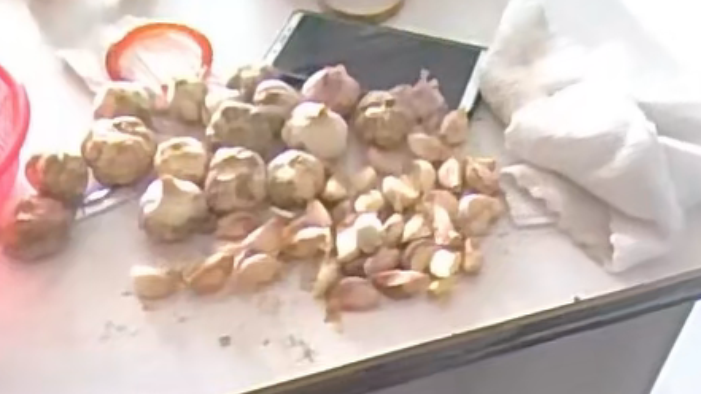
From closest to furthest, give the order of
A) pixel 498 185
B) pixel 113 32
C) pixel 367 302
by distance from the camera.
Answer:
pixel 367 302, pixel 498 185, pixel 113 32

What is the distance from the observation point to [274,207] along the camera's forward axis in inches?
20.66

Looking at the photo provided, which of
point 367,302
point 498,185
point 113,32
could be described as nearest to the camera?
point 367,302

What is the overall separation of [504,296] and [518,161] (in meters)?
0.094

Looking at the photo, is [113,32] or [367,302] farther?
[113,32]

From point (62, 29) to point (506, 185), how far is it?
1.173 feet

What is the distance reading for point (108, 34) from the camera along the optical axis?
2.089ft

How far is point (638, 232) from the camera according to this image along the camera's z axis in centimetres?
50.3

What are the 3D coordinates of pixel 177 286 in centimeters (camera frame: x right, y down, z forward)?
(-9.9, 5.1, 50.2)

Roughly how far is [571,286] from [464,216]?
73 millimetres

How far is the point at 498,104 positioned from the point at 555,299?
14.6 centimetres

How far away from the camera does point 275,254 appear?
51.1 centimetres

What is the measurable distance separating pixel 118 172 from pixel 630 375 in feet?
1.363

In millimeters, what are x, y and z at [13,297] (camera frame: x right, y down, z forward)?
(-194, 58, 506)

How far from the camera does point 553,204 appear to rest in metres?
0.530

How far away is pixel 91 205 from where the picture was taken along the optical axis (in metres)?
0.540

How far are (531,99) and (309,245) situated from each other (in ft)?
0.567

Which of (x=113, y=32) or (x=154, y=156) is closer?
(x=154, y=156)

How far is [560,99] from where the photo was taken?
21.77 inches

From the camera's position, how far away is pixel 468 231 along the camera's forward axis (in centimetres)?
51.9

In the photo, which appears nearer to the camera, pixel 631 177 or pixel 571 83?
pixel 631 177

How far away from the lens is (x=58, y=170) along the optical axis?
524mm

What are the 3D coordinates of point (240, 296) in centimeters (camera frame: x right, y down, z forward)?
(-6.3, 5.7, 50.3)
